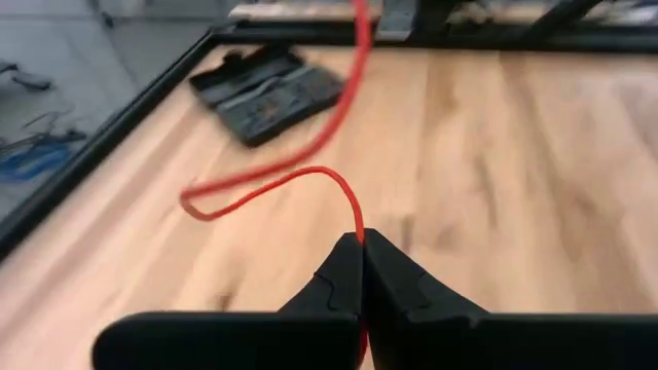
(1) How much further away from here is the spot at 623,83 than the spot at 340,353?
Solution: Depth-wise, the spot at 623,83 exceeds the spot at 340,353 by 37.6 cm.
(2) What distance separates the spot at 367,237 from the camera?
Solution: The camera is separated from the spot at 367,237 by 9.7 cm.
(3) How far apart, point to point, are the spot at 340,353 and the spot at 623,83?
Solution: In the real scene, the spot at 340,353 and the spot at 623,83 are separated by 54.3 cm, point to point.
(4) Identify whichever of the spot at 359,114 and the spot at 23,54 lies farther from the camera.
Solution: Between the spot at 359,114 and the spot at 23,54, the more distant from the lens is the spot at 23,54.
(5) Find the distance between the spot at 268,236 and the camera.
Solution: From the viewpoint of this photo, the spot at 268,236 is 30.2 cm away.
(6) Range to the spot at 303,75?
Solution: Relative to the camera, the spot at 303,75 sits at a depth of 44.8 cm.
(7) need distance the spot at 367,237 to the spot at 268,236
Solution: The spot at 367,237 and the spot at 268,236 sit about 21.8 cm from each other.
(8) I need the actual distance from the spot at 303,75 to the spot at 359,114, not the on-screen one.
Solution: A string stretched from the spot at 303,75 to the spot at 359,114 would measure 10.0 cm.
